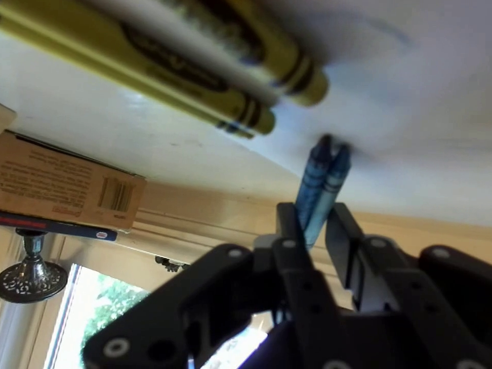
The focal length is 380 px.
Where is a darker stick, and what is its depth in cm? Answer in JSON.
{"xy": [310, 182], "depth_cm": 13.9}
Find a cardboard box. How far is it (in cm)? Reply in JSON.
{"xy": [44, 176], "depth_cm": 27.5}
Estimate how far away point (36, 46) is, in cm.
7.5
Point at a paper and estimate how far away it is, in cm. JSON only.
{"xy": [454, 113], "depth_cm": 8.5}
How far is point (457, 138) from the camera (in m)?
0.10
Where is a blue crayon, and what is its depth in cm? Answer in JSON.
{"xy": [327, 197], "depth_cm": 14.5}
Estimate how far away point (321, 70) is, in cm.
7.5
